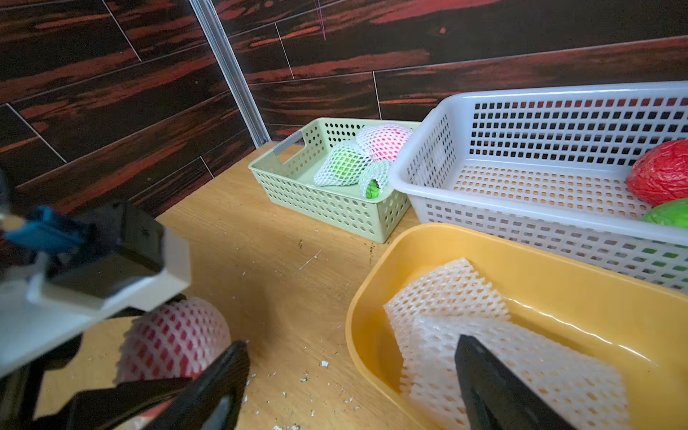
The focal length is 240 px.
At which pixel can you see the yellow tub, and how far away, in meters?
(559, 276), 0.206 meters

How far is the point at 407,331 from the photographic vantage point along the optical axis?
0.22 meters

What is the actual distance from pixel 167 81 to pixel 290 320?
2.151 ft

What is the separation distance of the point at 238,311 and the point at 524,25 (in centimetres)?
52.3

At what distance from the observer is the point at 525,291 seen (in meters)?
0.23

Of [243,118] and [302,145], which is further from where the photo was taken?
[243,118]

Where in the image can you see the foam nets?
(447,294)

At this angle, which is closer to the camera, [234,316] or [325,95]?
[234,316]

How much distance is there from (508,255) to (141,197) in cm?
78.6

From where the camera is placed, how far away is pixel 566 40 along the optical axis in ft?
0.99

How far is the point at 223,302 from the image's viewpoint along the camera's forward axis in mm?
347

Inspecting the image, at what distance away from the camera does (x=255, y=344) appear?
0.947 feet

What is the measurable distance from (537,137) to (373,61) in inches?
12.08

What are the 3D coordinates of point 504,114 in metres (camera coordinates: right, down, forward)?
(0.257, -0.149, 0.379)

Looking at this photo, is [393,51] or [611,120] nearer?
[611,120]

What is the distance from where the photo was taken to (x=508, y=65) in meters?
0.35

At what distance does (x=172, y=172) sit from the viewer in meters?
0.67

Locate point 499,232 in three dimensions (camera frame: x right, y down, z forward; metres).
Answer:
(0.162, 0.017, 0.249)

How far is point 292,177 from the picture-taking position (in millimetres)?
522
